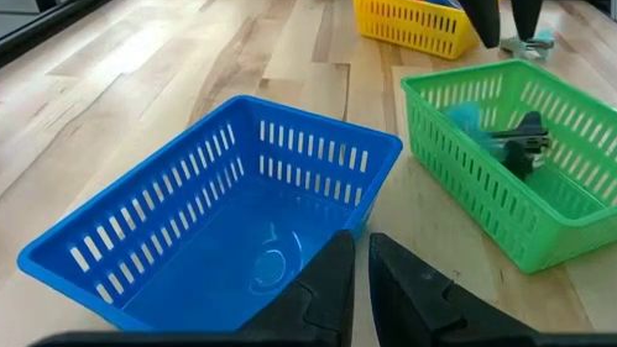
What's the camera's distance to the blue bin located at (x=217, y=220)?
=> Roughly 10.2 inches.
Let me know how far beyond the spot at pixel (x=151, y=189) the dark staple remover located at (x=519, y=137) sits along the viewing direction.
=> I'd say 2.1 inches.
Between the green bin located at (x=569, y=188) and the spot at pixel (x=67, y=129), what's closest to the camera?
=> That would be the green bin located at (x=569, y=188).
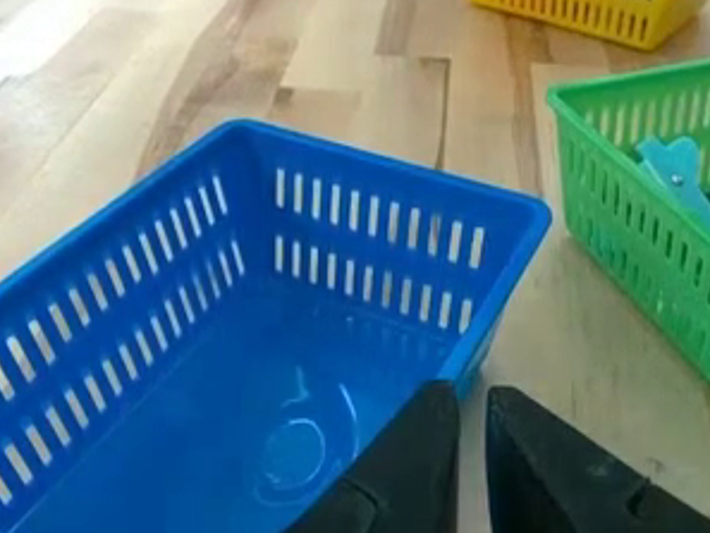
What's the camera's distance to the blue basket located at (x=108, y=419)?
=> Roughly 9.3 inches.
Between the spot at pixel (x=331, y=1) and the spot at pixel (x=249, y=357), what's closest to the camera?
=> That would be the spot at pixel (x=249, y=357).
